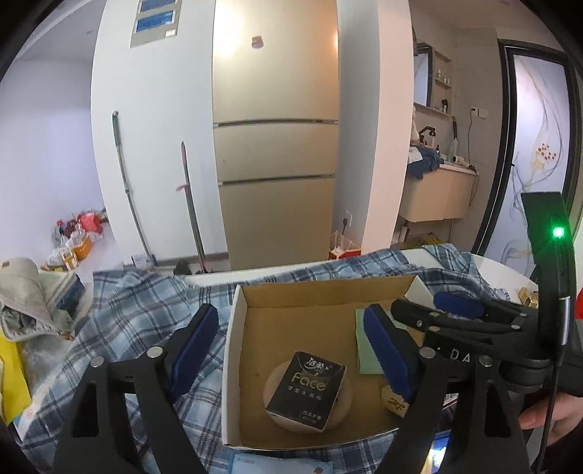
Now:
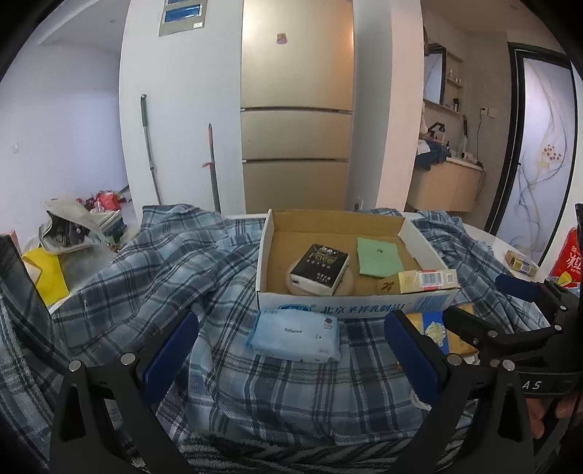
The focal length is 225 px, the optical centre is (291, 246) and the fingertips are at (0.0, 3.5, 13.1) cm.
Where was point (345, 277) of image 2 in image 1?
[341, 395]
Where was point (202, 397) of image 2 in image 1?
out of view
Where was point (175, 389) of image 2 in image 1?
out of view
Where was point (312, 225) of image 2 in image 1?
[296, 300]
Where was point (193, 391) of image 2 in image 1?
out of view
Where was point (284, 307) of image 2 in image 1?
[262, 453]
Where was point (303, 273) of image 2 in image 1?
[284, 409]
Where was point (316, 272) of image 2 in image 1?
[302, 410]
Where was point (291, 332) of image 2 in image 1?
out of view
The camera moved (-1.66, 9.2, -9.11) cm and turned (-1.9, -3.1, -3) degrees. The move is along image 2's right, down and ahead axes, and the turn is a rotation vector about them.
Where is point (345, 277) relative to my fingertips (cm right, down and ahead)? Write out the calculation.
Match in image 1: (341, 395)
Lens distortion: too large to triangulate
Estimated depth: about 26.0 cm
Right of the camera: about 6.5 cm
Down from the camera: about 3.8 cm
From the fingertips = (right, down, depth) - fingertips = (6.5, 3.8, 26.0) - (0.0, 3.5, 13.1) = (6.5, 0.3, 12.9) cm
Would closing now pinch that exact spot? no
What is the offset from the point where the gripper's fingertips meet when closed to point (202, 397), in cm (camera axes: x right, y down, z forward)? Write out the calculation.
Match in image 1: out of view, so can't triangulate
Estimated depth: about 14.1 cm
Right of the camera: about -7.3 cm
Down from the camera: about 12.3 cm
From the fingertips = (right, down, depth) - fingertips = (-7.3, 12.3, 14.1) - (0.0, 3.5, 13.1) = (-7.3, 8.8, 1.0) cm
Would closing now pinch that exact spot? no
